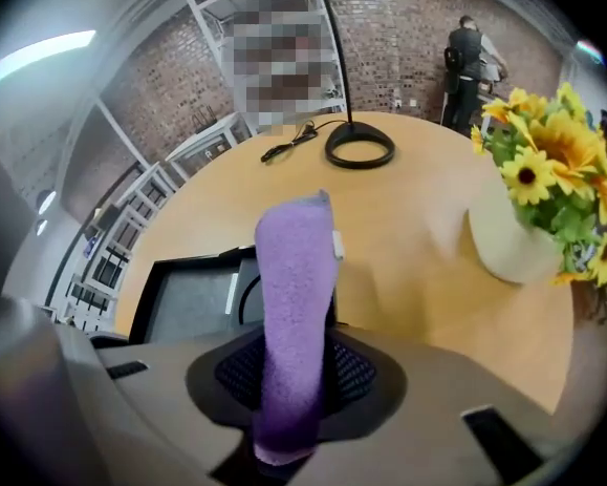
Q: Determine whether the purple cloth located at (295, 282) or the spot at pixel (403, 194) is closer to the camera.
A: purple cloth located at (295, 282)
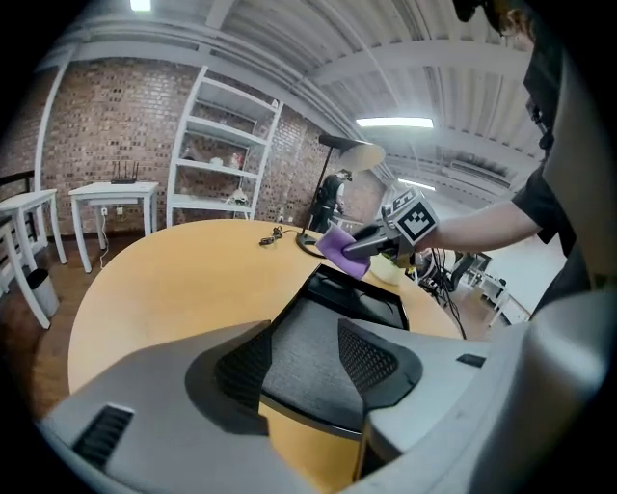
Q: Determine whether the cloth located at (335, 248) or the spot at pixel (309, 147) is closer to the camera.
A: cloth located at (335, 248)
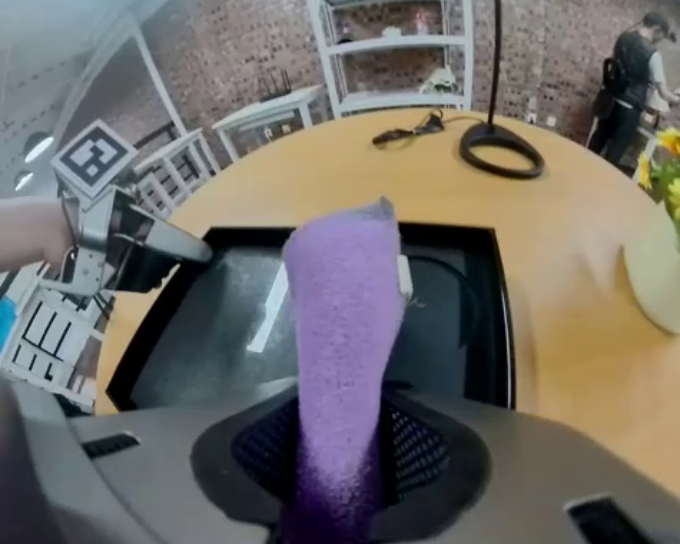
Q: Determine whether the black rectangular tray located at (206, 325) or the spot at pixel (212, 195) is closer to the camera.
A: black rectangular tray located at (206, 325)
